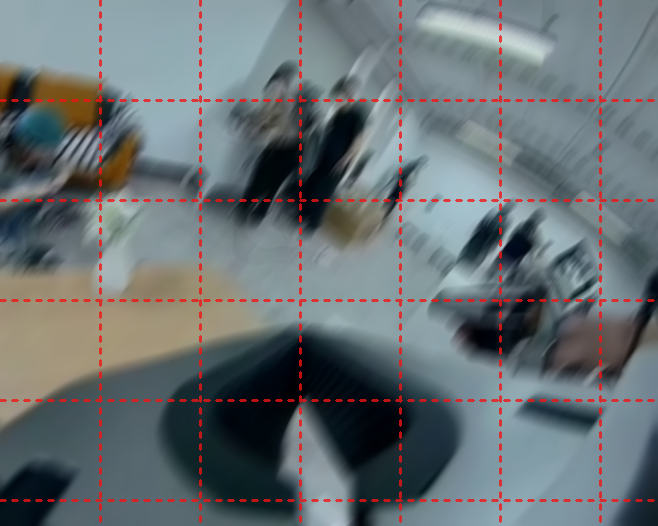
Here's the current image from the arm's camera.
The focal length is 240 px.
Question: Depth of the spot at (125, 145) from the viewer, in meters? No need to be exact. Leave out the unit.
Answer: 1.1

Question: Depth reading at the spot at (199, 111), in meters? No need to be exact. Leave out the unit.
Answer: 1.8

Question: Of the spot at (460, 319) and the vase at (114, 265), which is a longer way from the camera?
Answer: vase at (114, 265)

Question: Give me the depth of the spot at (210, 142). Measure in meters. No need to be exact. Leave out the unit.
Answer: 1.9

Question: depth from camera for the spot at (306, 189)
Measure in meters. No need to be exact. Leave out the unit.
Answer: 2.7

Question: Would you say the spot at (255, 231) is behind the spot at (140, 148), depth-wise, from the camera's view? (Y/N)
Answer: Y

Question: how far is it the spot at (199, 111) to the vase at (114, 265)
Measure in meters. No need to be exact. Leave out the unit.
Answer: 2.1

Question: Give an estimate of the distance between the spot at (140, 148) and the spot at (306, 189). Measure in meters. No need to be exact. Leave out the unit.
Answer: 1.8

